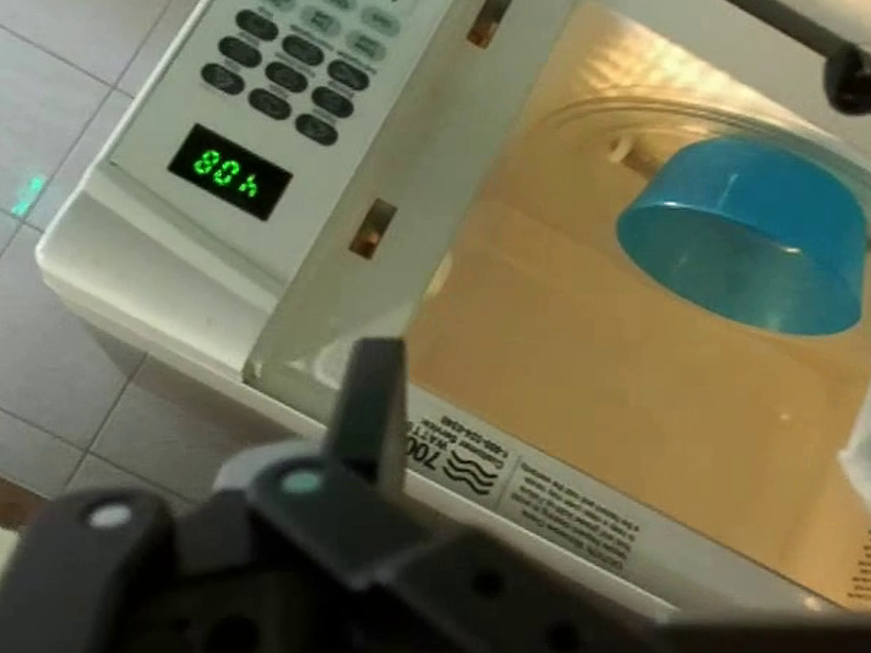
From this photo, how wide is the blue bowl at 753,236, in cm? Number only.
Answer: 10.1
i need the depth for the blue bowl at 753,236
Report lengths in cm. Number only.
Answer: 46.7
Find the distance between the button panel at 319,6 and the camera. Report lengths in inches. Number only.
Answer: 15.4
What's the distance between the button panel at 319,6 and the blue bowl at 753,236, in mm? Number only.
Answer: 211
